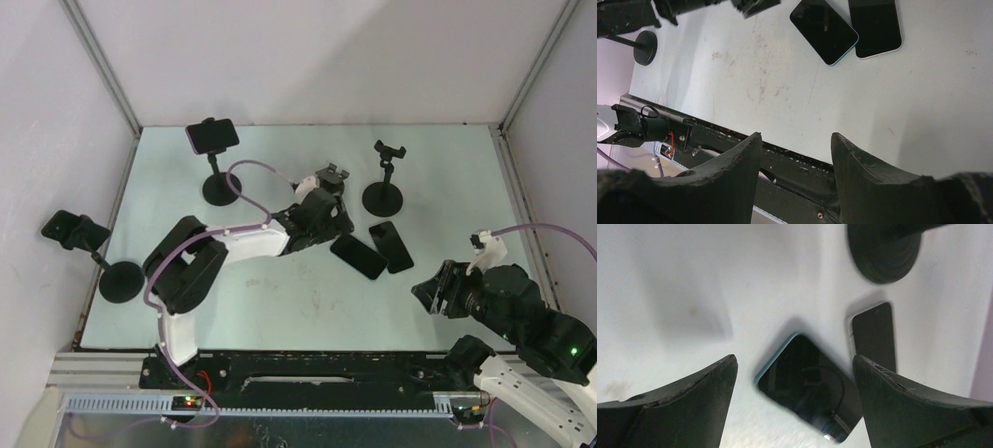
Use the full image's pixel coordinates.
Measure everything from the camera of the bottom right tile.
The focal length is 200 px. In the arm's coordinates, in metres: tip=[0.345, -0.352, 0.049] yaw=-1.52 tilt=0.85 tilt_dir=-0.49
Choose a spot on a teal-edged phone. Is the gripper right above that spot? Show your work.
Teal-edged phone: pixel (809, 385)
Where the gripper would land: (771, 349)
Gap right in the image ≈ 0.038 m
Gap up in the image ≈ -0.041 m
Image right, in the arm's axes = (cos(yaw), sin(yaw)) = (cos(-1.52), sin(-1.52)) = (0.051, -0.999)
Image up, in the arm's axes = (-sin(yaw), cos(yaw)) = (0.999, 0.051)
Move = gap right × image right + gap up × image up = 0.038 × (0.051, -0.999) + (-0.041) × (0.999, 0.051) = (-0.039, -0.040) m
Goal = tip + move = (0.345, -0.352) + (-0.039, -0.040) = (0.306, -0.392) m
Length of the move = √((-0.039)² + (-0.040)²) = 0.056 m
Lined up (within 0.02 m)? 0.056 ≥ 0.02, so no
